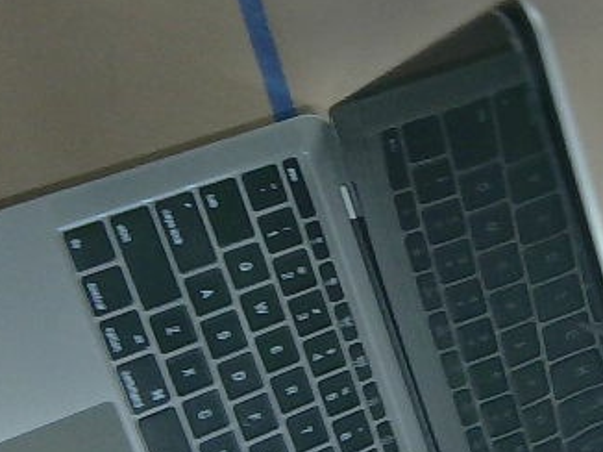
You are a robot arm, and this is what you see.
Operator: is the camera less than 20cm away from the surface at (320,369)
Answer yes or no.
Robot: no
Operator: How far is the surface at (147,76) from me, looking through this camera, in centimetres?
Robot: About 36.7cm from the camera.
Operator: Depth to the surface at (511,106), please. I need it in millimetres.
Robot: Depth: 255mm.
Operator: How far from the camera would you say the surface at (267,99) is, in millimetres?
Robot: Approximately 378mm.
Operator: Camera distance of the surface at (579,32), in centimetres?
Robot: 41.1cm from the camera.
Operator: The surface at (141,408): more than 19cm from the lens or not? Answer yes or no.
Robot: yes
